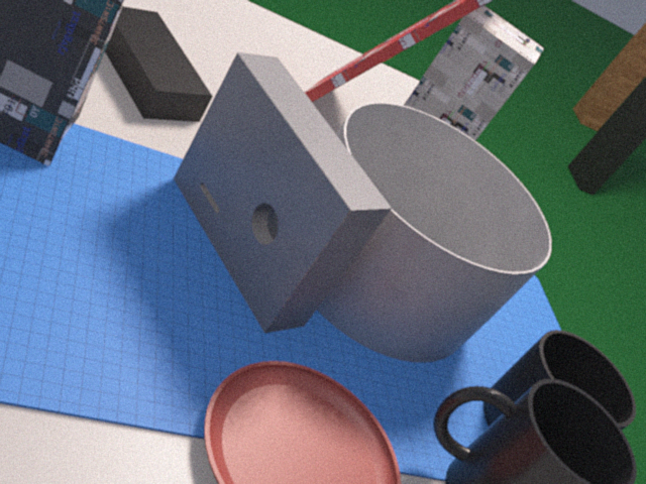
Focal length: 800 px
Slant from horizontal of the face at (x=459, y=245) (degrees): 87
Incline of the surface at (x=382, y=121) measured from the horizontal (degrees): 89
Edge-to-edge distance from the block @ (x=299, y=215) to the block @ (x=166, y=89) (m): 0.074
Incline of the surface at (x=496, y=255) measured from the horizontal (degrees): 88
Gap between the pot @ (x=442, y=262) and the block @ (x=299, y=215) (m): 0.014
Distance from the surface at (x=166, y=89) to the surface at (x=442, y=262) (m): 0.284
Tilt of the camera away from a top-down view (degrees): 56
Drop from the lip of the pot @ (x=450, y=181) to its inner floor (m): 0.108
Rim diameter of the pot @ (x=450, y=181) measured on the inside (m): 0.185
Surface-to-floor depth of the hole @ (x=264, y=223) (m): 0.014
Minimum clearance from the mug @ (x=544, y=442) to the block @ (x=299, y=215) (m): 0.108
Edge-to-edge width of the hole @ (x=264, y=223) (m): 0.029
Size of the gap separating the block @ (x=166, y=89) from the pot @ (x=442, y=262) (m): 0.118
